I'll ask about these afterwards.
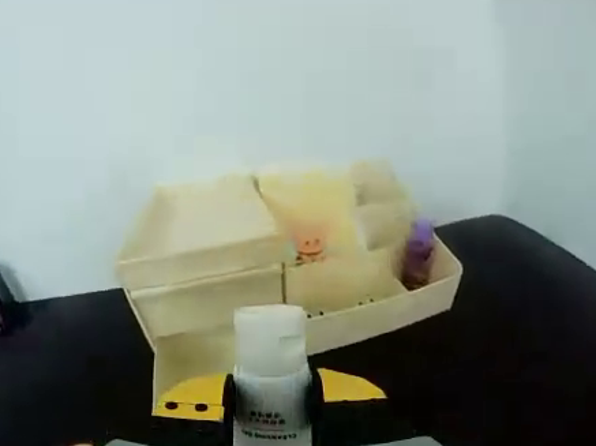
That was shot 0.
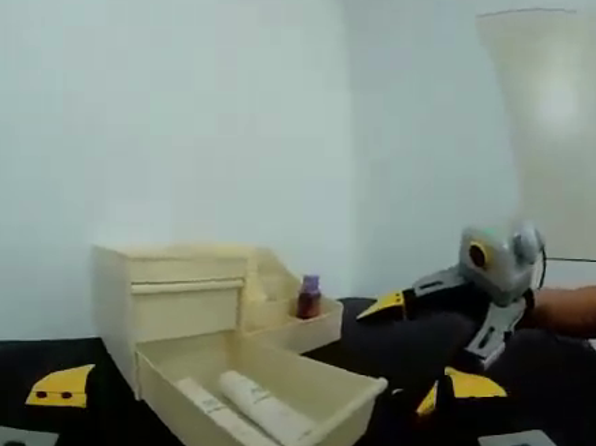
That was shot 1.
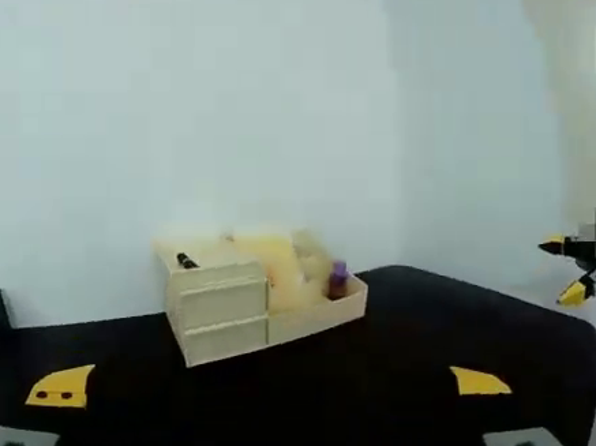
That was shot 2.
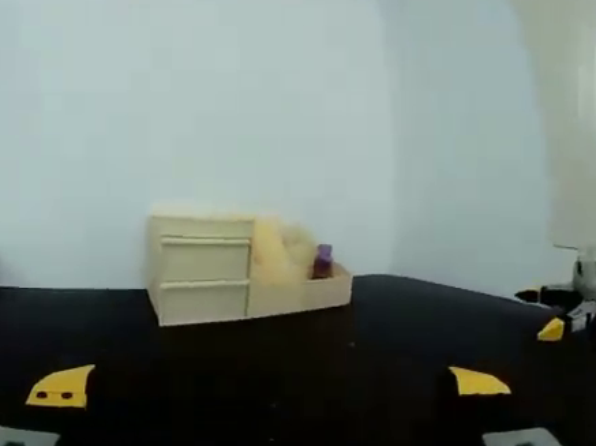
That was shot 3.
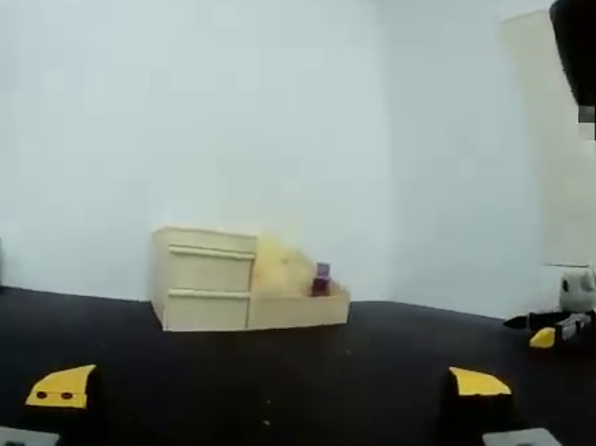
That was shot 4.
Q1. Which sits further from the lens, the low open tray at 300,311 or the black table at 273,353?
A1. The low open tray

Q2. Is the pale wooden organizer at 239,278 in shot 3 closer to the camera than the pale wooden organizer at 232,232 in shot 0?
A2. No

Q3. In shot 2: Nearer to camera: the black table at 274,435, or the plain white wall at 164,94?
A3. The black table

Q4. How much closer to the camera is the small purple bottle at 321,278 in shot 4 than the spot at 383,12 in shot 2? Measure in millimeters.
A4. 246 millimetres

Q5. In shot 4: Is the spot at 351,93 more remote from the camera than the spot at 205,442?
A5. Yes

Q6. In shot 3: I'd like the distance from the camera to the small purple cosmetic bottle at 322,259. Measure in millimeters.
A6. Approx. 528 millimetres

